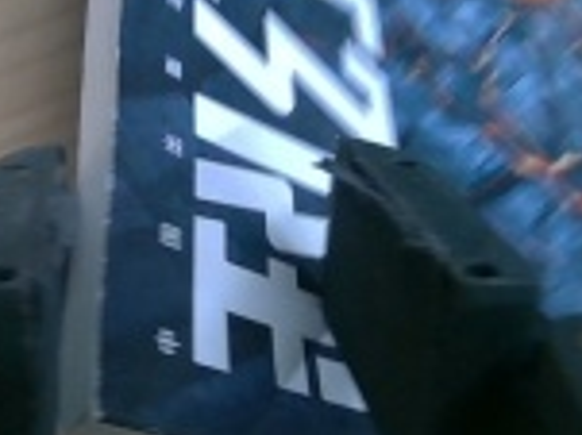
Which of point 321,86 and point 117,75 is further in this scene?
point 321,86

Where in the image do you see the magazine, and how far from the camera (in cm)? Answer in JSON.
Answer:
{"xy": [495, 28], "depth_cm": 19.0}

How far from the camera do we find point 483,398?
79mm

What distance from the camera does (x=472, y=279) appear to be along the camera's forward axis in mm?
76

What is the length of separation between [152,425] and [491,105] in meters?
0.113

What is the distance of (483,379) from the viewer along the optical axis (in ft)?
0.258

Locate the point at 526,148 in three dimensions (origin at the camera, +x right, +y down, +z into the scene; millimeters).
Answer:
(45, -14, 179)

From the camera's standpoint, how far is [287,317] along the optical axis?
0.332 ft

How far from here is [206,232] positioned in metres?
0.096

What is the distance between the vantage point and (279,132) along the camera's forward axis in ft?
0.375

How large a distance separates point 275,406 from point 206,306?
0.014 meters

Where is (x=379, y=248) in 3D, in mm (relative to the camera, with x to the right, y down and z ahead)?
(8, 3, 89)

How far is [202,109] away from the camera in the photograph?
104 mm

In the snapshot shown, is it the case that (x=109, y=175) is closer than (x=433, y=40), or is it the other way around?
(x=109, y=175)

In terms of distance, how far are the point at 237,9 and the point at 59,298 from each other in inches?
2.39

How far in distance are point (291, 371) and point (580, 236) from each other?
0.323ft

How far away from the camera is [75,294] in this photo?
88 millimetres
